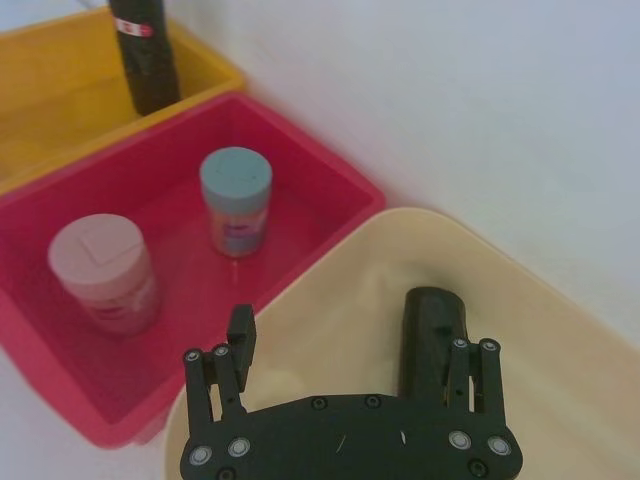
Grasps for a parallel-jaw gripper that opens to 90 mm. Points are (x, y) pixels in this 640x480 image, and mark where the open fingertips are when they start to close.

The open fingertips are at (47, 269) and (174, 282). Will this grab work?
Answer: Yes

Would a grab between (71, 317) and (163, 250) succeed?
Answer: Yes

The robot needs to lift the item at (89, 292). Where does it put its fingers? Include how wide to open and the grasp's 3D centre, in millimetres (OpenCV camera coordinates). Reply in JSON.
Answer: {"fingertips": [[54, 305], [165, 245]], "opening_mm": 71, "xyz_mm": [-132, 22, 247]}

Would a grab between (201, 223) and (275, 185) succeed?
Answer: Yes

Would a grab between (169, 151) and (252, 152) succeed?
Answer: No

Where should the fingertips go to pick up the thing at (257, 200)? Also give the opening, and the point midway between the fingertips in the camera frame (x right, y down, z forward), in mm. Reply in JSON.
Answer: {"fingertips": [[190, 201], [284, 197]], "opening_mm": 70, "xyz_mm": [-63, -30, 296]}

